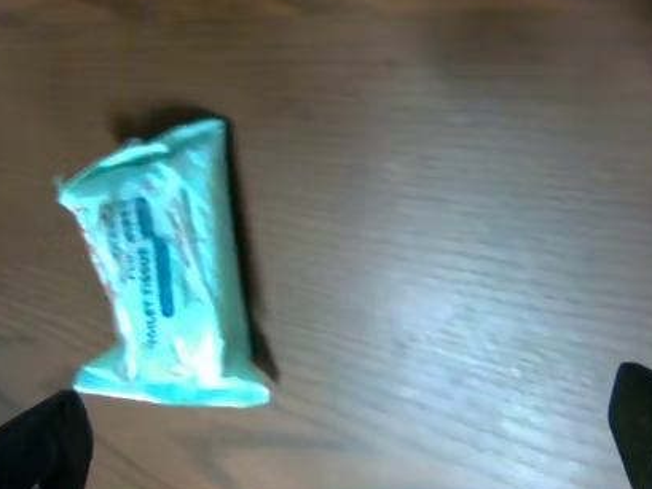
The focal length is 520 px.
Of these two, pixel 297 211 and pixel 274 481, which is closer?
pixel 297 211

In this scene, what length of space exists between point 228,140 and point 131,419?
0.607ft

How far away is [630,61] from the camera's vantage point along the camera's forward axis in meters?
0.149

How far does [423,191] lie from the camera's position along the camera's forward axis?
0.188m

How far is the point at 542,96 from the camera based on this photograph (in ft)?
0.531

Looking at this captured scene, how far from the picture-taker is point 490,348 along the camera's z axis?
19.5cm

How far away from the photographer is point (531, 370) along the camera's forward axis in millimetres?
191

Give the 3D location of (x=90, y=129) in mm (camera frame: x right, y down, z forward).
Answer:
(-114, -56, 251)

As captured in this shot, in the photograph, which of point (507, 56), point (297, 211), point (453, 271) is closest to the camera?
point (507, 56)

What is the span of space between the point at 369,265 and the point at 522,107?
82mm

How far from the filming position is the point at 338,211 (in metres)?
0.205

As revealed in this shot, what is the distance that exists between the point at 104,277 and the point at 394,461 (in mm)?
147

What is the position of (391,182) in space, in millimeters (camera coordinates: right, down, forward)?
(24, -23, 192)

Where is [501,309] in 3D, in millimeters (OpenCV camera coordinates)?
(64, 24, 189)

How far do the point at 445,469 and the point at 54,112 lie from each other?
0.250 metres

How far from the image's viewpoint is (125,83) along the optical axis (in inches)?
9.18

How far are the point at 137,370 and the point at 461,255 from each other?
143 mm

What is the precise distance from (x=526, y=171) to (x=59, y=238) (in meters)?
0.243

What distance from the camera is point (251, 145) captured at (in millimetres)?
214

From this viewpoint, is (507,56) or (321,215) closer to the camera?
(507,56)

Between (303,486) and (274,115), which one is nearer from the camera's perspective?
(274,115)

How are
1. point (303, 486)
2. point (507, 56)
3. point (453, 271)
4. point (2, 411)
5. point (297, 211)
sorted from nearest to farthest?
point (507, 56) → point (453, 271) → point (297, 211) → point (303, 486) → point (2, 411)

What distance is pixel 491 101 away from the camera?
6.66 inches
